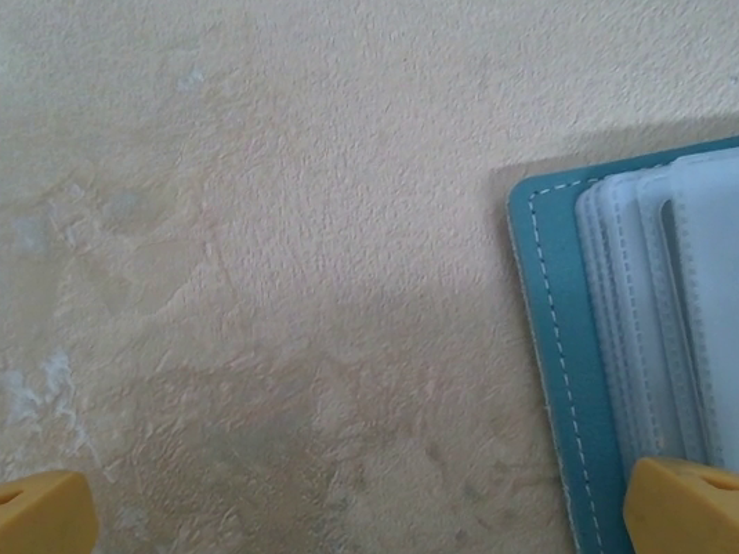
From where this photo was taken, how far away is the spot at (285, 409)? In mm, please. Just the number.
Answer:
103
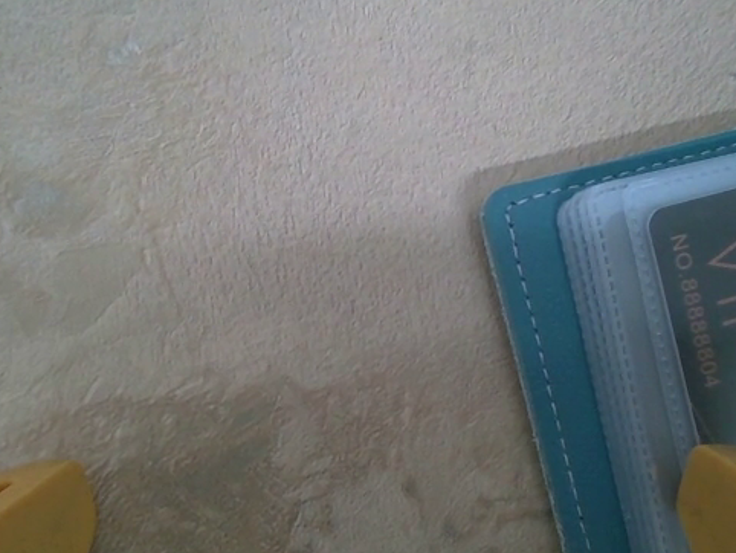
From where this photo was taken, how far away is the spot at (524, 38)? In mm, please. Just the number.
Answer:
104
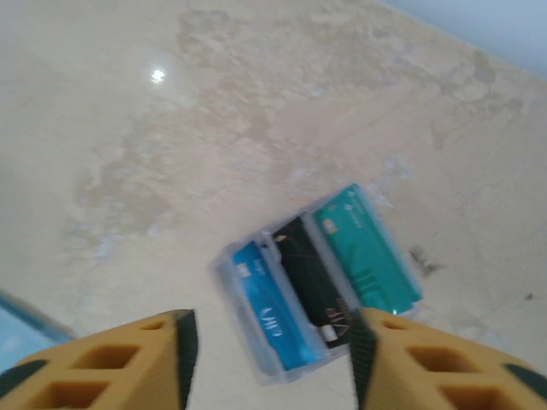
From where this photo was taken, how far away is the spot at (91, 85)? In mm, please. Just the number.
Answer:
337
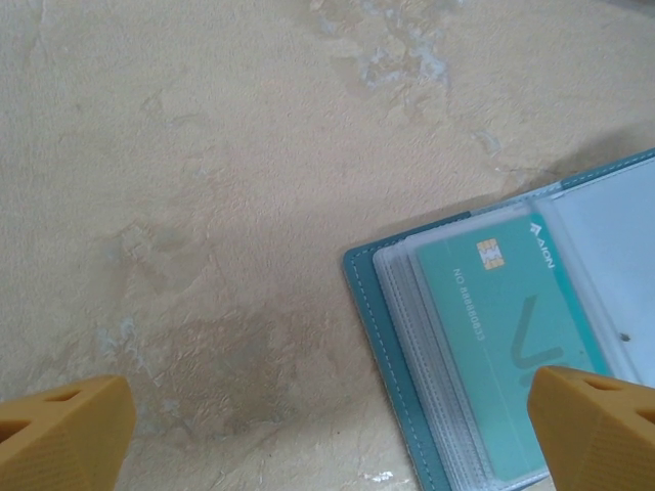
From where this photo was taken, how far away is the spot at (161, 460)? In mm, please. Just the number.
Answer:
136
